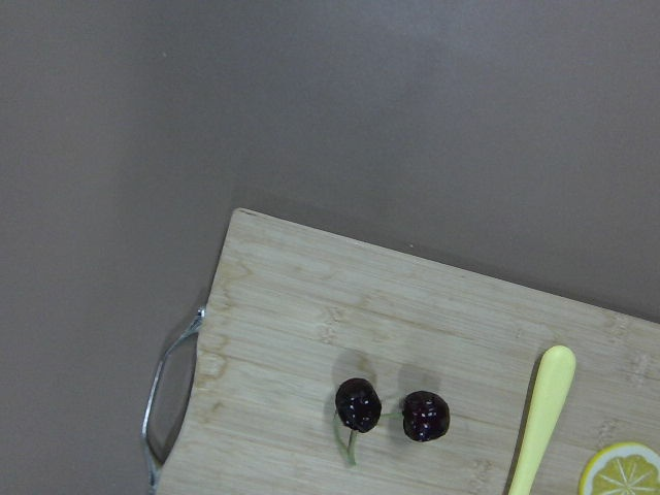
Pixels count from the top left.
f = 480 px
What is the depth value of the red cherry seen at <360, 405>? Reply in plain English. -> The picture puts the red cherry seen at <360, 405> at a depth of 26.4 centimeters.
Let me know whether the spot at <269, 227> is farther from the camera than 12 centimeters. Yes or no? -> Yes.
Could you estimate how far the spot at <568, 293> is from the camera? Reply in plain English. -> Seen from the camera, the spot at <568, 293> lies at a depth of 31.0 centimeters.
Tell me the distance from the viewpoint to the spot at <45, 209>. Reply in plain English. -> From the lens, the spot at <45, 209> is about 28.3 centimeters away.
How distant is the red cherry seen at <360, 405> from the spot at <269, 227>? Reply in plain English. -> The segment joining the spot at <269, 227> and the red cherry seen at <360, 405> has a length of 11.3 centimeters.
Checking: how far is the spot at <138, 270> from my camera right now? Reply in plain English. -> The z-distance from the camera to the spot at <138, 270> is 28.9 centimeters.
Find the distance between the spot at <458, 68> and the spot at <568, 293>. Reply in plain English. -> The actual distance between the spot at <458, 68> and the spot at <568, 293> is close to 16.1 centimeters.
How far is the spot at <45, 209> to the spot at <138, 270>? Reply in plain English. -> The spot at <138, 270> lies at a distance from the spot at <45, 209> of about 6.5 centimeters.
